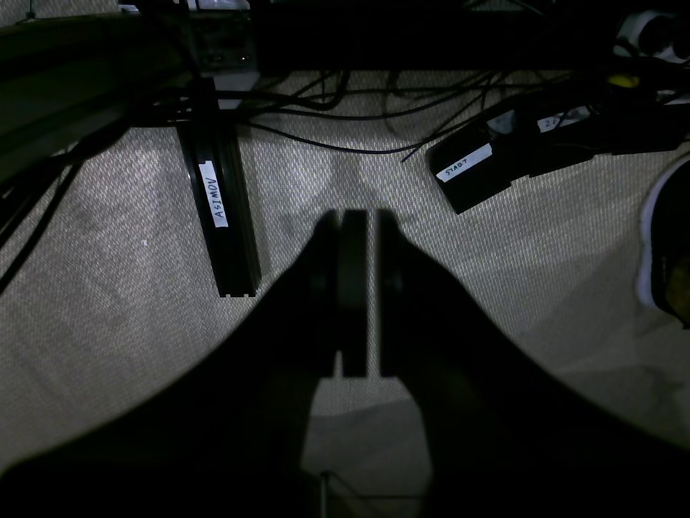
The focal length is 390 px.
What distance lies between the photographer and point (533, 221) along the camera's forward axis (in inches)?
20.54

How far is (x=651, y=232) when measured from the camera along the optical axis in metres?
0.509

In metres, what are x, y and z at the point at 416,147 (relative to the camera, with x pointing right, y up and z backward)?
(0.088, 0.136, -0.473)

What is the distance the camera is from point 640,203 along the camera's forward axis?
50.1cm

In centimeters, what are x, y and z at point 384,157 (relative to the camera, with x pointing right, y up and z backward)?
(5.0, 12.4, -47.9)

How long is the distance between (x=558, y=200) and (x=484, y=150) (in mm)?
136

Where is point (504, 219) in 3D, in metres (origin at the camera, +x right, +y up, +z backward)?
(0.221, 0.054, -0.521)

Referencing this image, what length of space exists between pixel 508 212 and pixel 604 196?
0.434 ft

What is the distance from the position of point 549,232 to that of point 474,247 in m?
0.108

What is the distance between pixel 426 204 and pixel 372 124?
4.90 inches

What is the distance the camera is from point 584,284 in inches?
22.51

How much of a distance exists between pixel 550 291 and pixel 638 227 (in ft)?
0.495

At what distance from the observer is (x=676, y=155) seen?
465mm

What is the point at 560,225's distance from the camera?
523 mm

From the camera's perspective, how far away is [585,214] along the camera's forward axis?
51.3 cm

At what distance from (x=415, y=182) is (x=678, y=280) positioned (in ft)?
1.248

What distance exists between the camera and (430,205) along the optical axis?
1.675 ft

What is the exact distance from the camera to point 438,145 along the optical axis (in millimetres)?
471
